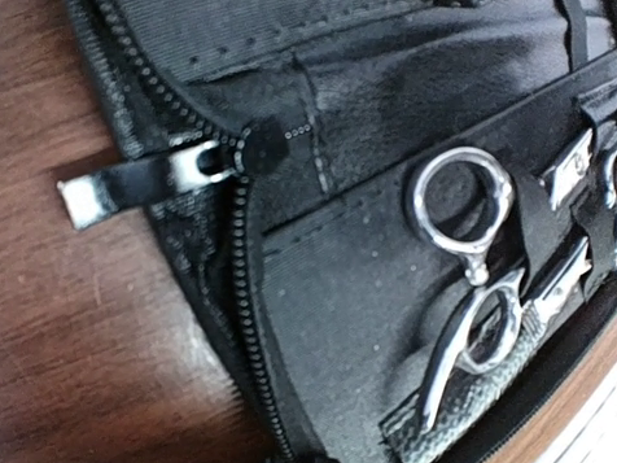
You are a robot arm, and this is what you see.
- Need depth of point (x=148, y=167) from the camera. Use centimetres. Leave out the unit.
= 6.8
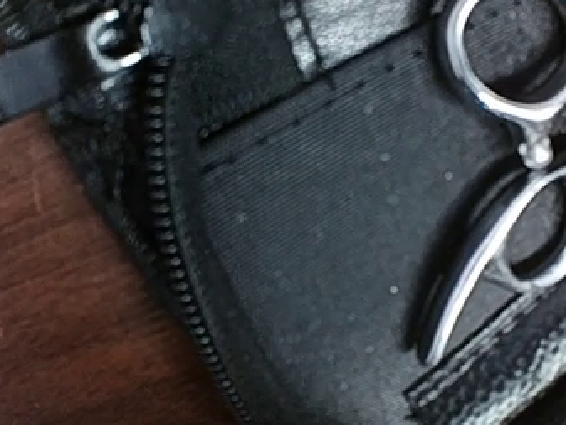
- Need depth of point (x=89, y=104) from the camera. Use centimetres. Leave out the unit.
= 6.9
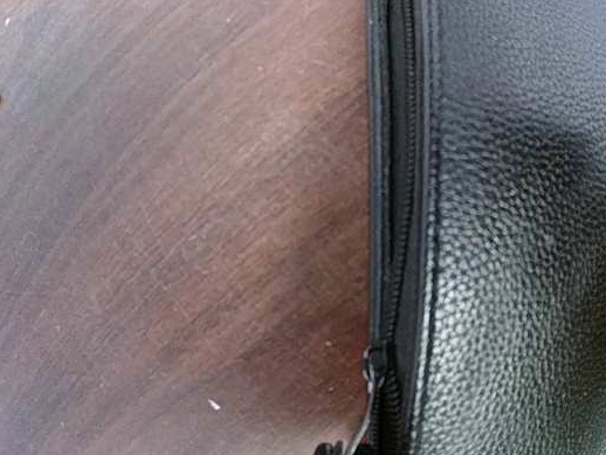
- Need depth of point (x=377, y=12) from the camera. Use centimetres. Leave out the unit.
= 11.7
